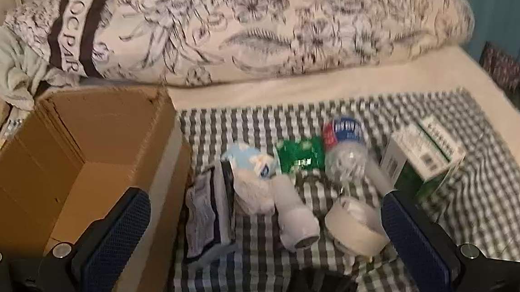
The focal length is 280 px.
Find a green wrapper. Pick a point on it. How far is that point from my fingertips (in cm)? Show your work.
Where the fingertips would meet: pixel (264, 185), depth ≈ 13.1 cm
Green wrapper: pixel (301, 155), depth ≈ 40.2 cm
Forward = object depth - fingertip depth = 40.2 - 13.1 = 27.1 cm
Right of the fingertips ≈ 5.3 cm
Down from the fingertips ≈ 2.8 cm
Straight-line distance = √(forward² + right² + down²) = √(27.1² + 5.3² + 2.8²) = 27.8 cm
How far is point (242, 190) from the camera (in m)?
0.32
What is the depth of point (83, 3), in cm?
45.9
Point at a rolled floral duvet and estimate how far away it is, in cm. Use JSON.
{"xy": [253, 14], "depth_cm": 51.5}
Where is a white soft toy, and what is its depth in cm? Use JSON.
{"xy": [255, 192], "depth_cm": 31.8}
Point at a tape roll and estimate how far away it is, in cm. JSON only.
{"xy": [356, 225], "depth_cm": 26.2}
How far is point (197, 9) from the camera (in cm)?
50.7
